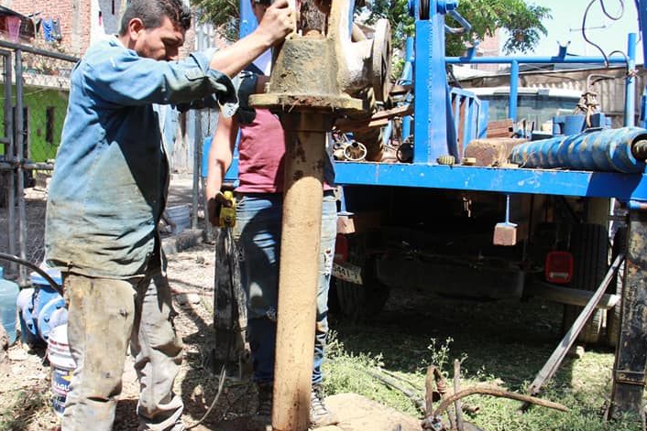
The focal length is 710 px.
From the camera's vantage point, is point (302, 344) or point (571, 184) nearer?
point (302, 344)

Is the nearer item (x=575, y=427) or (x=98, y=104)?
(x=98, y=104)

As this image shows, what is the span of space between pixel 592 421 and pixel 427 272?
1.62 metres

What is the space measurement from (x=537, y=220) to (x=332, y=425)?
2.11 m

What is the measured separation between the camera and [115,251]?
105 inches

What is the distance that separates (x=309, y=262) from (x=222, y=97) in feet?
2.42

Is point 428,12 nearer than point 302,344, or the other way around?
point 302,344

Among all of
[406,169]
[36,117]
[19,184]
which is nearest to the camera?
[406,169]

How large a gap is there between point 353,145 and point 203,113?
296 inches

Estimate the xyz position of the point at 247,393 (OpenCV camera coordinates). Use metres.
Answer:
(-0.44, 1.04, 4.12)

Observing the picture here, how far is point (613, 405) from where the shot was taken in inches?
144

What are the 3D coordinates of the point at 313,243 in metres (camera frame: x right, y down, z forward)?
(-0.03, 0.09, 2.19)

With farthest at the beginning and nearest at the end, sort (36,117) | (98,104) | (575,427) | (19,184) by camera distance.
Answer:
(36,117) → (19,184) → (575,427) → (98,104)

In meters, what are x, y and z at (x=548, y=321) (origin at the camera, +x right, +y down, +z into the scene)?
(1.99, 0.95, 6.46)

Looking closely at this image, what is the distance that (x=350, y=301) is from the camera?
5.62m

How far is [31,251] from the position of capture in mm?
9269

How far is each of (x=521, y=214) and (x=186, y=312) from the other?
2.91m

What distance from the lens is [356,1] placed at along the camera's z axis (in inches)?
96.4

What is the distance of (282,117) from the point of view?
2183mm

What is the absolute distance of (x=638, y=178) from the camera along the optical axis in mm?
3644

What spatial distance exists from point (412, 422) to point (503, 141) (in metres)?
2.50

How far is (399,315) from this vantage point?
6386mm

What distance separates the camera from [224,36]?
17359 millimetres
